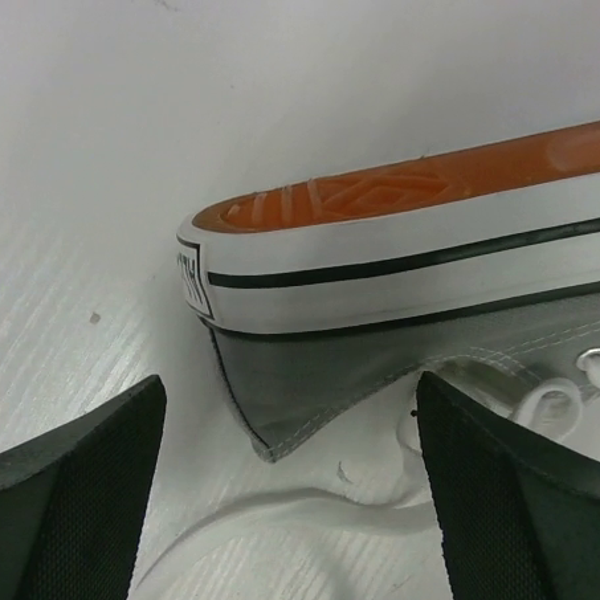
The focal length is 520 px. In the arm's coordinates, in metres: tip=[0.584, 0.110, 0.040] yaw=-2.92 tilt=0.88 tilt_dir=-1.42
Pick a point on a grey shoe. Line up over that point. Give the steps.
Grey shoe: at (457, 285)
Going straight down, the gripper lands at: (286, 384)
Error right in the picture ≈ 0.032 m
Error up in the picture ≈ 0.026 m
Picture right, in the arm's axes = (cos(yaw), sin(yaw)) = (cos(-2.92), sin(-2.92)) = (-0.976, -0.220)
Picture up, in the arm's axes = (-sin(yaw), cos(yaw)) = (0.220, -0.976)
Move = error right × picture right + error up × picture up = 0.032 × (-0.976, -0.220) + 0.026 × (0.220, -0.976) = (-0.026, -0.032) m
Goal = tip + move = (0.584, 0.110) + (-0.026, -0.032) = (0.558, 0.078) m
Distance to move = √((-0.026)² + (-0.032)²) = 0.041 m
Lined up already (within 0.02 m)? 0.041 ≥ 0.02, so no
